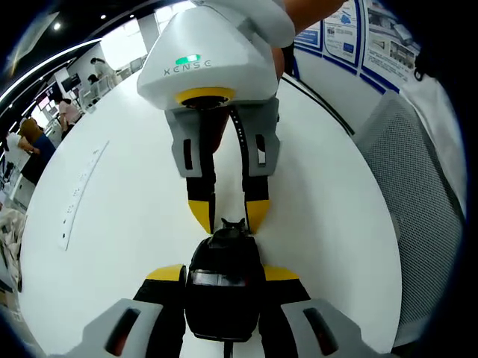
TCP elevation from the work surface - 42 millimetres.
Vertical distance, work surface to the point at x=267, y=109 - 111 millimetres.
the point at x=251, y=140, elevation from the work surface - 89 millimetres.
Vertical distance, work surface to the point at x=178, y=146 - 88 millimetres.
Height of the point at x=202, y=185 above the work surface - 57 millimetres.
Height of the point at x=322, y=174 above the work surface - 0 millimetres.
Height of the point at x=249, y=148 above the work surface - 84 millimetres.
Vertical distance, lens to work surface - 170 millimetres.
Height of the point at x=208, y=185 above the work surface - 57 millimetres.
